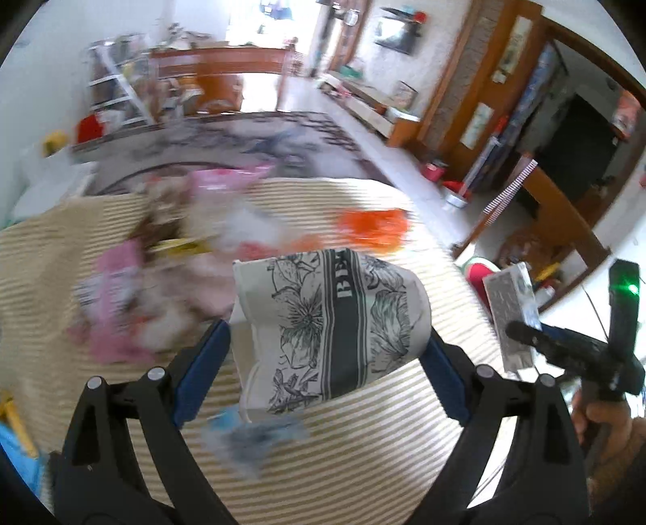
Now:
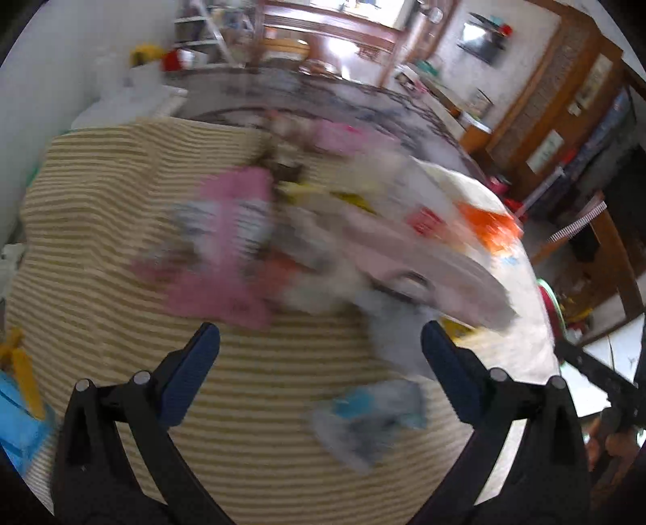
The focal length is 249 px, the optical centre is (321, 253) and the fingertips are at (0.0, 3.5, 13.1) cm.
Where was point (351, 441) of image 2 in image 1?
[234, 450]
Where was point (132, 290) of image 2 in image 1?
[70, 349]
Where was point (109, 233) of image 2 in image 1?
[52, 306]
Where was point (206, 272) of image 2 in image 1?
[99, 330]
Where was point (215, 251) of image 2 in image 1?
[100, 314]
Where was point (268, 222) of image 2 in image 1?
[134, 283]
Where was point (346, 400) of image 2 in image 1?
[218, 416]
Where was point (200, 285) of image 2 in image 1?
[100, 339]
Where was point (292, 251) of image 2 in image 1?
[140, 305]
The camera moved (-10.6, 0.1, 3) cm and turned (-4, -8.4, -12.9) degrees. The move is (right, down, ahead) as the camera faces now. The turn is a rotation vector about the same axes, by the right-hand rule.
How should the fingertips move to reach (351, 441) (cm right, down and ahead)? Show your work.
In image 1: (234, 450)
Lens distortion: too large to triangulate
Estimated depth ≈ 13.8 cm
Right of the camera ≈ 2.2 cm
Down from the camera ≈ 13.3 cm
Offset = (right, down, depth) - fingertips = (2.2, 13.3, 13.8) - (0.0, 3.5, 13.1) = (2.2, 9.8, 0.7) cm
Between the fingers? no
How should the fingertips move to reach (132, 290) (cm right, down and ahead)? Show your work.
In image 1: (70, 349)
Lens distortion: too large to triangulate
Estimated depth ≈ 16.9 cm
Right of the camera ≈ -16.5 cm
Down from the camera ≈ 3.2 cm
Offset = (right, down, depth) - fingertips = (-16.5, 3.2, 16.9) - (0.0, 3.5, 13.1) = (-16.5, -0.3, 3.8) cm
Between the fingers? no
